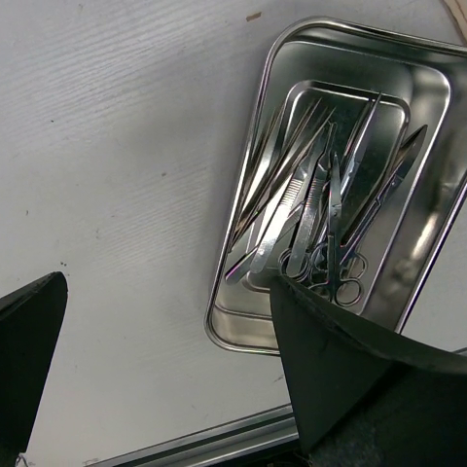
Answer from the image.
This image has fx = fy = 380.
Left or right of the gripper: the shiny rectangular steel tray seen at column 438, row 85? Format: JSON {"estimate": "right"}
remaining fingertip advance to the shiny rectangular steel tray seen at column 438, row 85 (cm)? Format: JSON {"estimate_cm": 17.3}
